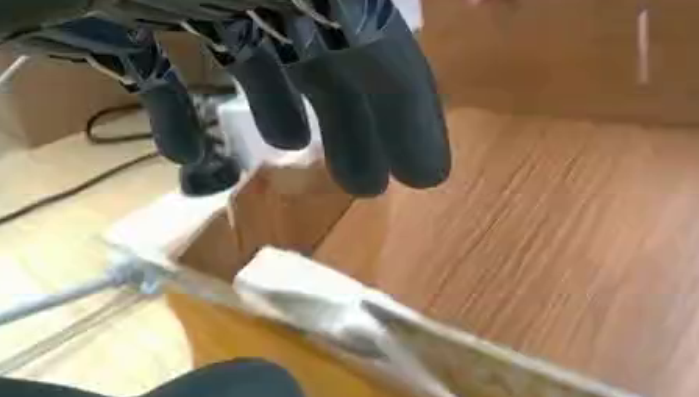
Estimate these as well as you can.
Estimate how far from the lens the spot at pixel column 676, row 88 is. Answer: approximately 234 mm
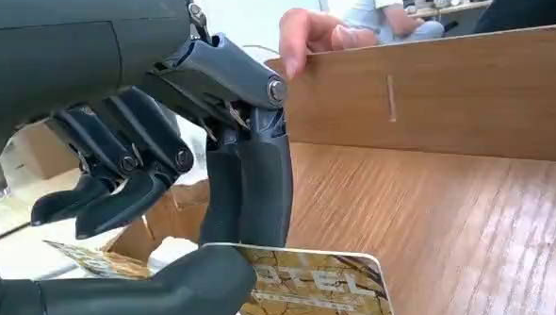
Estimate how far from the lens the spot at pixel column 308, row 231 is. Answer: approximately 223 mm
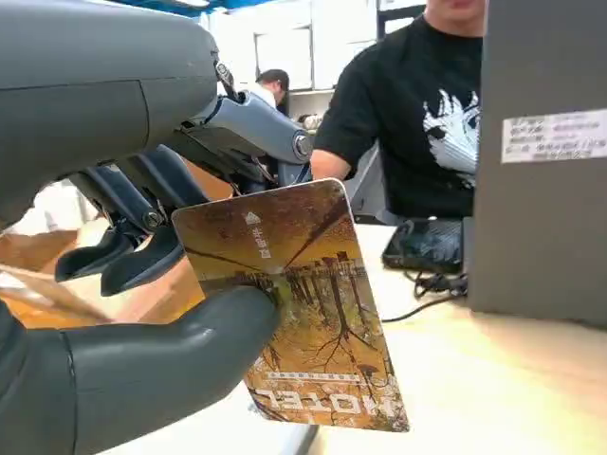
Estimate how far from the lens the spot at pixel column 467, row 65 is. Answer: approximately 738 mm
